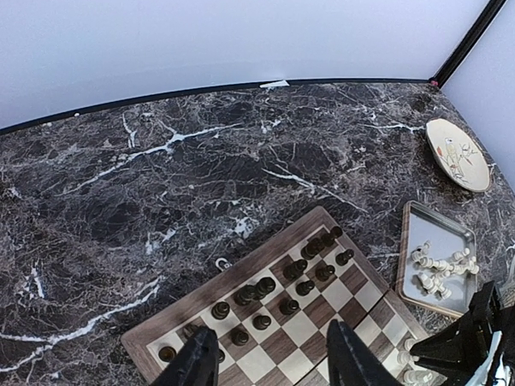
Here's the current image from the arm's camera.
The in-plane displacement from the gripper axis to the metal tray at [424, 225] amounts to 26.1 cm right and 15.9 cm down.
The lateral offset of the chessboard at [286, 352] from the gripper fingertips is 1.8 cm right.
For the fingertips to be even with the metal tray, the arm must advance 31.1 cm.
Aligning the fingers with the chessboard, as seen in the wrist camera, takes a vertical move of 18.4 cm down.
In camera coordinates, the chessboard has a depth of 27.0 cm.
